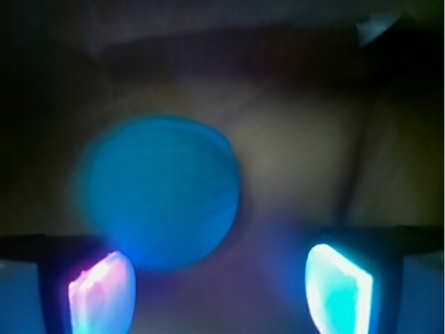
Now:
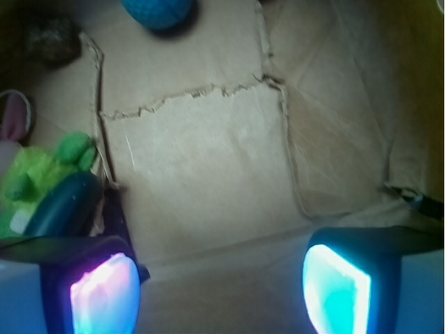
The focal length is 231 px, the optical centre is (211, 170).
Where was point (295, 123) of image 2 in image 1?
out of view
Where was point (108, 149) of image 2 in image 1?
out of view
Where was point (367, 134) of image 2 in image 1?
out of view
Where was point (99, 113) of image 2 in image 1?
out of view
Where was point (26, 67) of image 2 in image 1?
out of view
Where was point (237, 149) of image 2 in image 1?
out of view
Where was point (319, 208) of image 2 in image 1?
out of view
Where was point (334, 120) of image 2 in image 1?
out of view
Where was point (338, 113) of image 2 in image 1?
out of view
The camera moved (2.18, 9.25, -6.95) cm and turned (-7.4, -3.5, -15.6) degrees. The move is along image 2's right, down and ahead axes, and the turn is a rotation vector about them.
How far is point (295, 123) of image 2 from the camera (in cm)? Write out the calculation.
In image 1: out of view, so can't triangulate
Estimated depth ≈ 12.6 cm
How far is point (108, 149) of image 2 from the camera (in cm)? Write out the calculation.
In image 1: out of view, so can't triangulate
Estimated depth ≈ 14.0 cm
